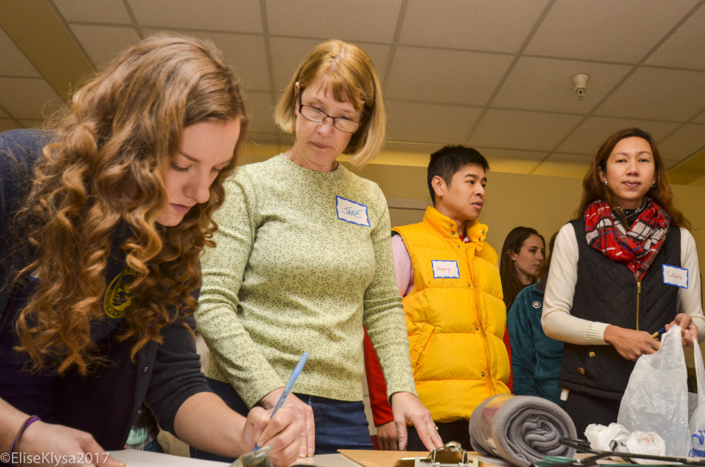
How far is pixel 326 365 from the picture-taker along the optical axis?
44.1 inches

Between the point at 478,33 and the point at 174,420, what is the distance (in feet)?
8.85

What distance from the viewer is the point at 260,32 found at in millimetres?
3127

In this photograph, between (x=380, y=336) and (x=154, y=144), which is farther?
(x=380, y=336)

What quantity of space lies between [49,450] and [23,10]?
3.03 metres

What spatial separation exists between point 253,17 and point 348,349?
7.68ft

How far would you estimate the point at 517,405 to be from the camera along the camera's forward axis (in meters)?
0.90

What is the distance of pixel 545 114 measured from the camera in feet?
13.0

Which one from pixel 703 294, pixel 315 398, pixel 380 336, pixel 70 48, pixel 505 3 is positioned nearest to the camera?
pixel 315 398

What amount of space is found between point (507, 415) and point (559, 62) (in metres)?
2.87

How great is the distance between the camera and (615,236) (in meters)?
1.70

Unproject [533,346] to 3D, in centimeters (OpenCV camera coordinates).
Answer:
(75, 47, 237)

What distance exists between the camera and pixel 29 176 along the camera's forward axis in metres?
0.75

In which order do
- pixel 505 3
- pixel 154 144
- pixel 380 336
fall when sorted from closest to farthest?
pixel 154 144 → pixel 380 336 → pixel 505 3

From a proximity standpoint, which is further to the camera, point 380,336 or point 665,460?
point 380,336

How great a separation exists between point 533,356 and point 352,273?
4.72 feet

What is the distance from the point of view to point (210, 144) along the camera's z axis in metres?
0.80

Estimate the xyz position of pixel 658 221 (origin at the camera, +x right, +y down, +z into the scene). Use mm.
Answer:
(942, -38, 1758)

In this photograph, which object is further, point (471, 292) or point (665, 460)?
point (471, 292)

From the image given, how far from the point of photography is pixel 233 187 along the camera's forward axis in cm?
118

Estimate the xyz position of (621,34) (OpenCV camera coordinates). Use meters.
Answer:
(1.42, -1.05, 3.01)

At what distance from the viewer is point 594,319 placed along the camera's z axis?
1.66 metres

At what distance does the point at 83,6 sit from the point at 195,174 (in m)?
2.67
